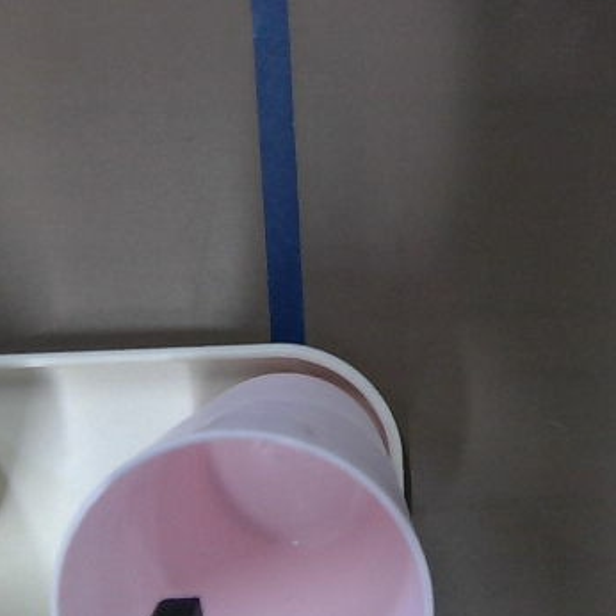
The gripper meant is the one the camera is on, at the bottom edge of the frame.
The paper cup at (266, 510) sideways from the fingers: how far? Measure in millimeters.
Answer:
53 millimeters left.
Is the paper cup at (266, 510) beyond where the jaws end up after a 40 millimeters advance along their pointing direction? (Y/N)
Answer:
Y.
